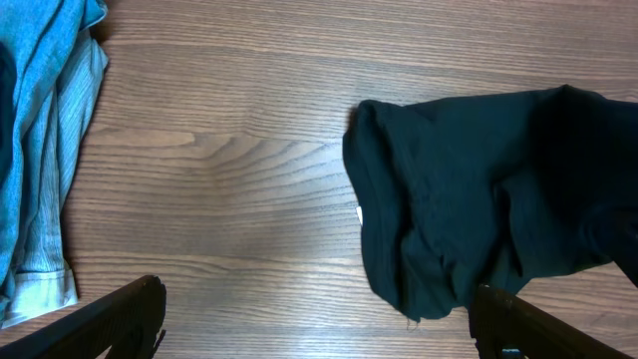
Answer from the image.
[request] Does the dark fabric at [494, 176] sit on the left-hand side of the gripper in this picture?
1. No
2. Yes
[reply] 1
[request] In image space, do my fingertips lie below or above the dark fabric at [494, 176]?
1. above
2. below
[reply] 2
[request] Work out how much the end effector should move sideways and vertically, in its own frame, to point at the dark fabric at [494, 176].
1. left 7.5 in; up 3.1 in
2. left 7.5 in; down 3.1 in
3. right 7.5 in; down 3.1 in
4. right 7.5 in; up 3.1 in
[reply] 3
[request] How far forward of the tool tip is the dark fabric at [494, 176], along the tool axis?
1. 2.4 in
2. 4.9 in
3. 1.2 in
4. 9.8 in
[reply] 4
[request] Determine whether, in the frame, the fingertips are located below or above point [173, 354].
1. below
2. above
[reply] 2
